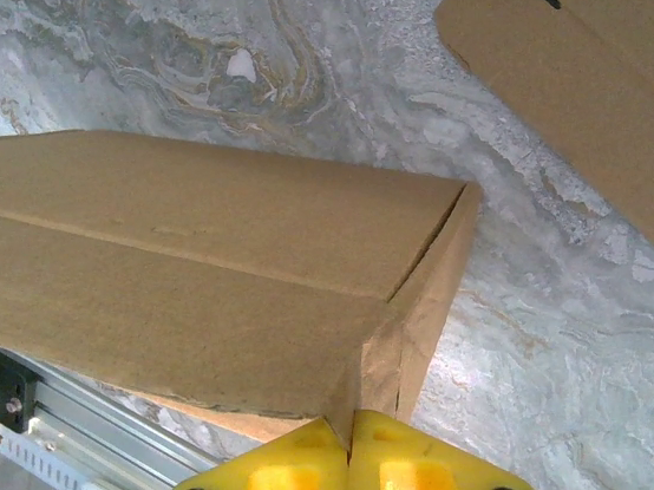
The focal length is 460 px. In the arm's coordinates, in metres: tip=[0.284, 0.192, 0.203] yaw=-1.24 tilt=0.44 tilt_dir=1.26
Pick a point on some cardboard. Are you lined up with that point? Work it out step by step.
Cardboard: pixel (610, 73)
Going straight down, the gripper lands at: (460, 266)
Gap right in the image ≈ 0.069 m
Gap up in the image ≈ 0.098 m
Image right, in the arm's axes = (cos(yaw), sin(yaw)) = (cos(-1.24), sin(-1.24)) = (0.325, -0.946)
Image up, in the arm's axes = (-sin(yaw), cos(yaw)) = (0.946, 0.325)
Move = gap right × image right + gap up × image up = 0.069 × (0.325, -0.946) + 0.098 × (0.946, 0.325) = (0.115, -0.033) m
Goal = tip + move = (0.284, 0.192) + (0.115, -0.033) = (0.399, 0.159) m
Distance to move = √(0.115² + (-0.033)²) = 0.120 m
Lined up (within 0.02 m)? 0.120 ≥ 0.02, so no
